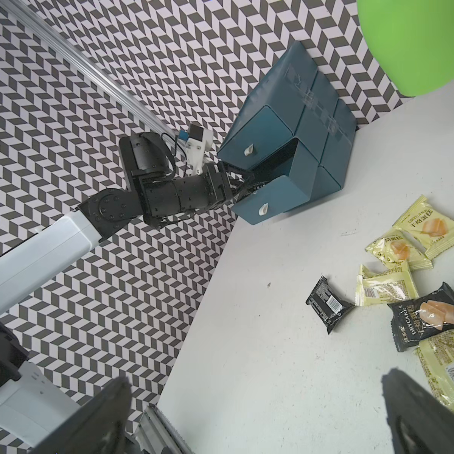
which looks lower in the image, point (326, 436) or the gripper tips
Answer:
Point (326, 436).
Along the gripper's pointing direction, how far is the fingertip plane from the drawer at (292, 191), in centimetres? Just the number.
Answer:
40.8
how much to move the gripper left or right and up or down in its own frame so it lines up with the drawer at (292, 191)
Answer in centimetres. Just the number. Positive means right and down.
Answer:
+9.6, +5.8
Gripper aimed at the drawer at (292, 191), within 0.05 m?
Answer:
No.
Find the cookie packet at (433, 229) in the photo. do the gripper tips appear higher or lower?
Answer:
Lower.
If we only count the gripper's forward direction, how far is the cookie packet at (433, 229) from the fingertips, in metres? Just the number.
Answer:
0.223
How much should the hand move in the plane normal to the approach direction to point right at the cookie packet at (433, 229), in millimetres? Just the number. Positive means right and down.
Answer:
+233, +44
